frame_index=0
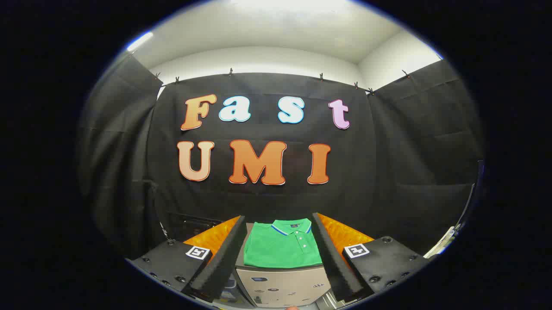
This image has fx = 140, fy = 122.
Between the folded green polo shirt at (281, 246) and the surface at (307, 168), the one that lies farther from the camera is the surface at (307, 168).
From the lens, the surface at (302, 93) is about 98.8 centimeters away.
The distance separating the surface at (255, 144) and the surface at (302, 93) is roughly 60.1 centimeters.
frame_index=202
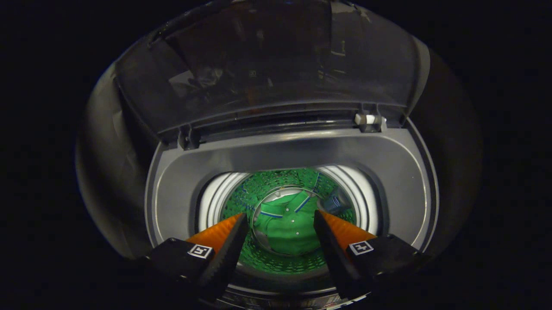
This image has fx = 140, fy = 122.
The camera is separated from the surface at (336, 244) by 7.7 centimeters.
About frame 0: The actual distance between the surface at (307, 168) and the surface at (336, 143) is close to 32.1 centimeters.
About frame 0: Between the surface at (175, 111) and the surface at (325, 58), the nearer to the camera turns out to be the surface at (175, 111).
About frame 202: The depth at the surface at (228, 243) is 8.4 centimeters.
